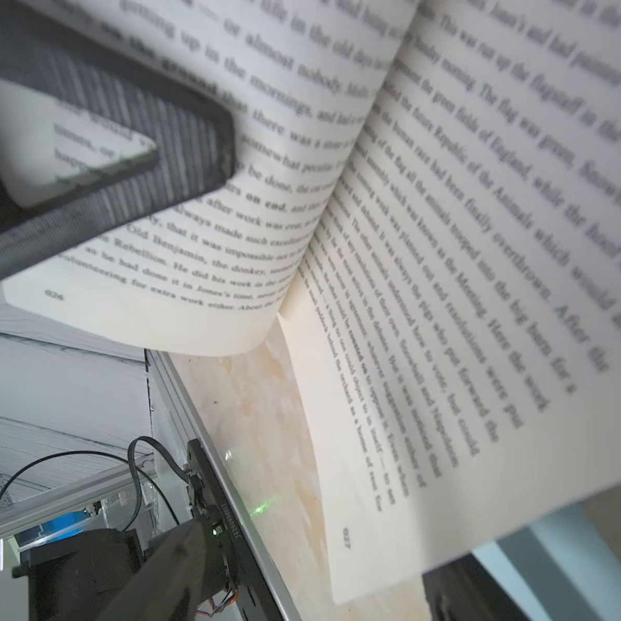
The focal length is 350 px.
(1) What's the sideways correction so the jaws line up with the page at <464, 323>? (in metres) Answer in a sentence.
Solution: The side-to-side move that centers the gripper on the page at <464, 323> is 0.042 m right.
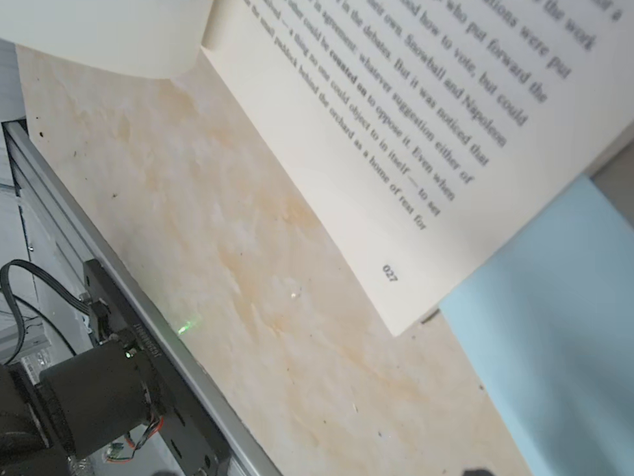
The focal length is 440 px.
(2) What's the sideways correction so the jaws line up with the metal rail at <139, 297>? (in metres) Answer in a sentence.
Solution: The side-to-side move that centers the gripper on the metal rail at <139, 297> is 0.137 m left.
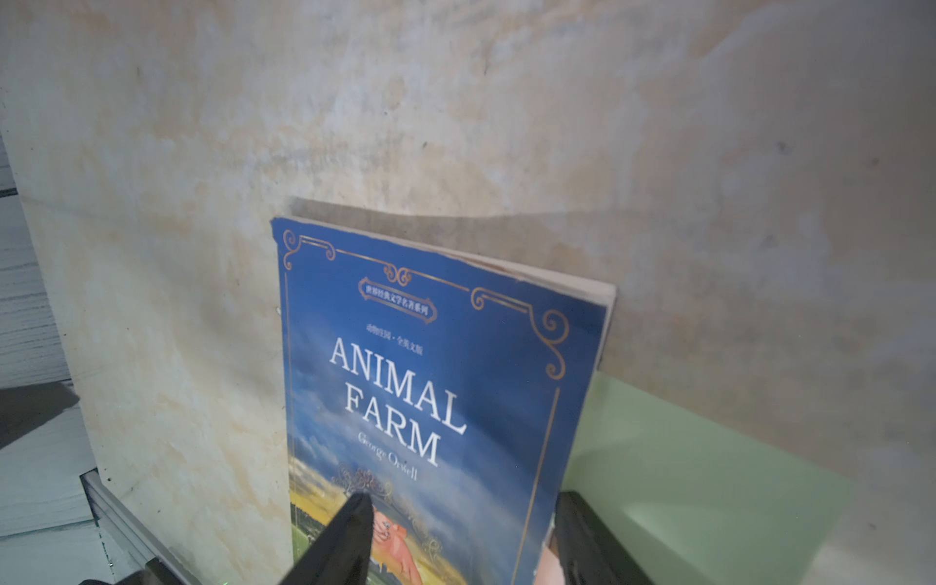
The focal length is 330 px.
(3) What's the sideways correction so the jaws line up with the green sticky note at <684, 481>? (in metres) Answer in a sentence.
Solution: The side-to-side move that centers the gripper on the green sticky note at <684, 481> is 0.065 m right.
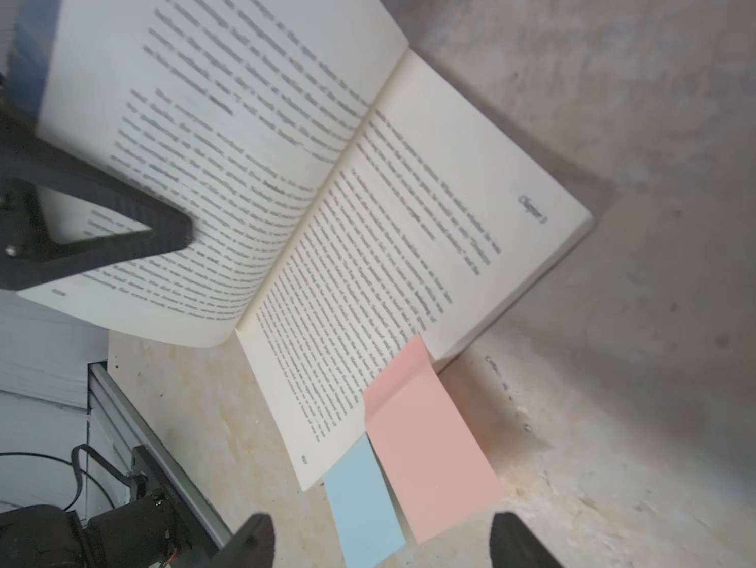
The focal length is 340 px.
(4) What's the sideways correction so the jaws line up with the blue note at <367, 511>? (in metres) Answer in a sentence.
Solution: The side-to-side move that centers the gripper on the blue note at <367, 511> is 0.009 m left.
